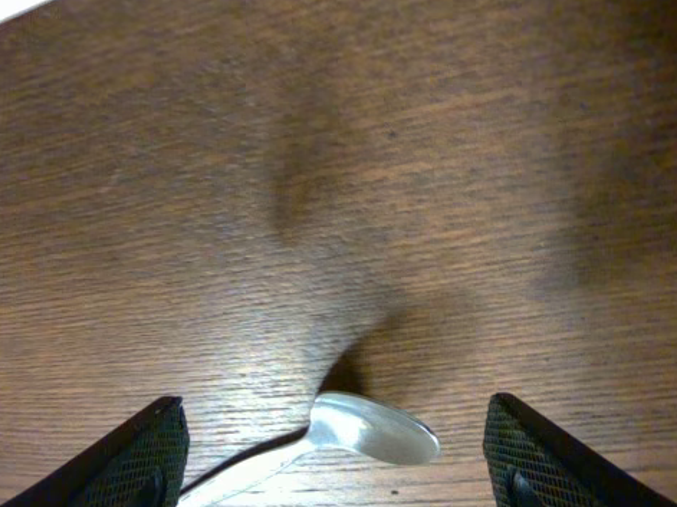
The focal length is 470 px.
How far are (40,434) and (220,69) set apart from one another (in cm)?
14.1

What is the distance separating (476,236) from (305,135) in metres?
0.044

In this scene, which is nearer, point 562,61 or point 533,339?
point 562,61

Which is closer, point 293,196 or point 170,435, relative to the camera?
point 170,435

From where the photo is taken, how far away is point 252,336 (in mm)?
126

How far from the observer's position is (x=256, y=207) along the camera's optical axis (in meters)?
0.111

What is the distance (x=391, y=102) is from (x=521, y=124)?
2.6 cm

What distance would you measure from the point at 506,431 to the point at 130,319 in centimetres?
10.2

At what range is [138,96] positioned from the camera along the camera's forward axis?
0.105 m

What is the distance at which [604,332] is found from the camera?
10.8cm

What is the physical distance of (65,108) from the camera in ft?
0.358

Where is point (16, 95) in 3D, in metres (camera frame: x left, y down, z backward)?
(0.076, -0.037, -0.110)

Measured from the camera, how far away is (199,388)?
0.450 ft

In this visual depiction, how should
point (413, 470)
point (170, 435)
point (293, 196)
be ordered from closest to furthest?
1. point (170, 435)
2. point (293, 196)
3. point (413, 470)

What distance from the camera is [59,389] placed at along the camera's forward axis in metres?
0.148

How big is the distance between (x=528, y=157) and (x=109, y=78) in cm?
9.3

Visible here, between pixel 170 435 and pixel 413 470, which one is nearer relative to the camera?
pixel 170 435

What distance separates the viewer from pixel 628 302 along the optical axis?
104mm

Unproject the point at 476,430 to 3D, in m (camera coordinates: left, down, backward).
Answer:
(-0.037, 0.048, -0.126)

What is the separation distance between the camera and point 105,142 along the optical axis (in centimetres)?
11.1

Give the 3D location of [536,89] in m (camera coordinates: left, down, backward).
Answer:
(-0.039, -0.032, -0.090)

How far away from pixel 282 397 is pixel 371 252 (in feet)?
0.173

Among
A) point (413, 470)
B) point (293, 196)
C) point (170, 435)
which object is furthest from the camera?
point (413, 470)
